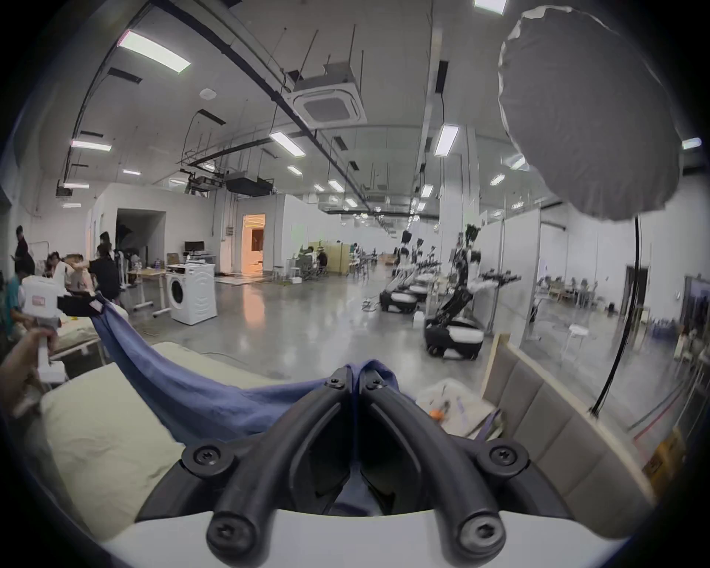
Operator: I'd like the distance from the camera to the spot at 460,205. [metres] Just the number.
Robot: 5.092
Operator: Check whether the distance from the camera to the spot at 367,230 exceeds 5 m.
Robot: yes
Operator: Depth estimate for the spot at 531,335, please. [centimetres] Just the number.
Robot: 275.5
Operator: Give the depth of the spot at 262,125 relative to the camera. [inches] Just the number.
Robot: 186.1
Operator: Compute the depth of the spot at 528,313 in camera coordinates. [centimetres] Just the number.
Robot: 177.4
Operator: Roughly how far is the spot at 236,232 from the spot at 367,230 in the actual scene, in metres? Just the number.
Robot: 5.025
